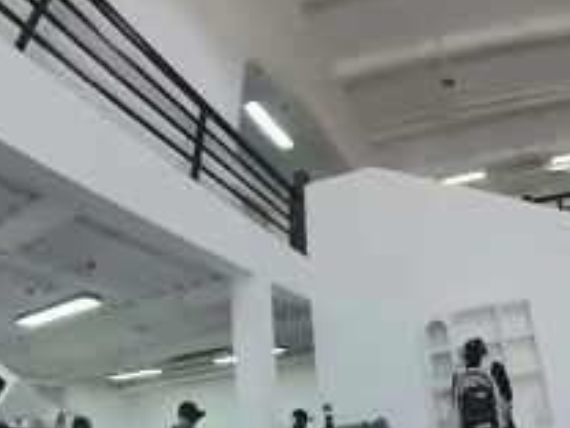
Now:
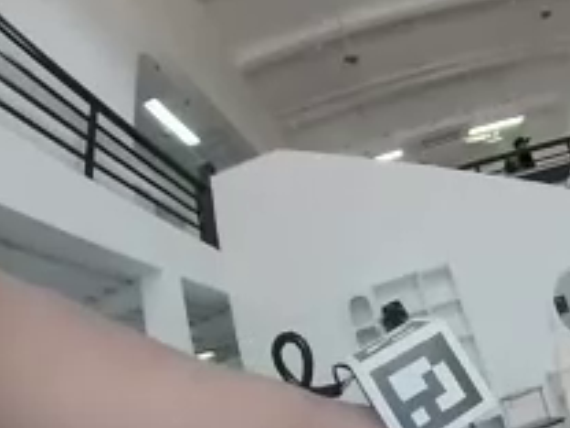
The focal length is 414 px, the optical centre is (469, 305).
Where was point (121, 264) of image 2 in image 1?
[215, 263]
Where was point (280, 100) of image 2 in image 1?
[373, 113]
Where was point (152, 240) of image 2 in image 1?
[246, 243]
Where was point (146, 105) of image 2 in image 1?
[247, 108]
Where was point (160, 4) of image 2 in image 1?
[268, 13]
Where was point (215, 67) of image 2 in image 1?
[315, 77]
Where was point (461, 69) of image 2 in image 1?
[551, 99]
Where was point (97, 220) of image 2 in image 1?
[195, 220]
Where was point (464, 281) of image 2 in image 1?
[540, 318]
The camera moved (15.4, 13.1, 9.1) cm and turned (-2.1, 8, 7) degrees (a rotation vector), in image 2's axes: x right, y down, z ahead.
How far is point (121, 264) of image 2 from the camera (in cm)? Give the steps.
Match in image 1: (215, 263)
Lens distortion: too large to triangulate
Estimated depth ≈ 229.5 cm
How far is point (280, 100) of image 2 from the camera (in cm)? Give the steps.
Match in image 1: (373, 113)
Lens distortion: too large to triangulate
Estimated depth ≈ 584.6 cm
